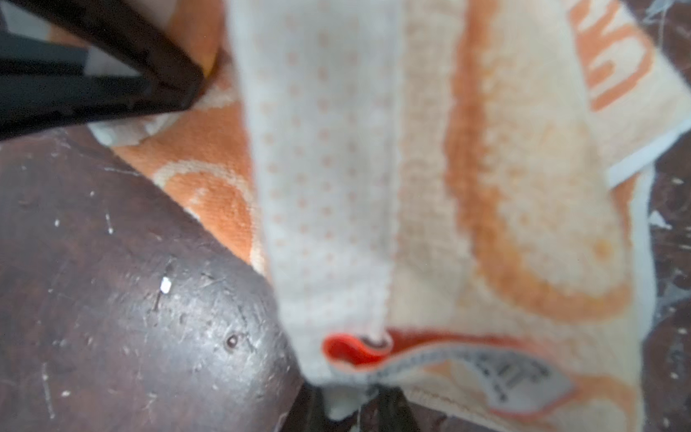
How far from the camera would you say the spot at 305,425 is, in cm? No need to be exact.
About 7 cm.
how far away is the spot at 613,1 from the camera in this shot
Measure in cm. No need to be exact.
I'd estimate 8 cm.
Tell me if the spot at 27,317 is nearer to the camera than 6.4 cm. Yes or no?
no
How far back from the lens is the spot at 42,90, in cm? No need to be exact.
Roughly 7 cm from the viewpoint.
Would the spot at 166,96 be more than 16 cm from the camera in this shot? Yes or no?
no
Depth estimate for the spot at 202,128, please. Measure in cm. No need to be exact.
Roughly 9 cm from the viewpoint.
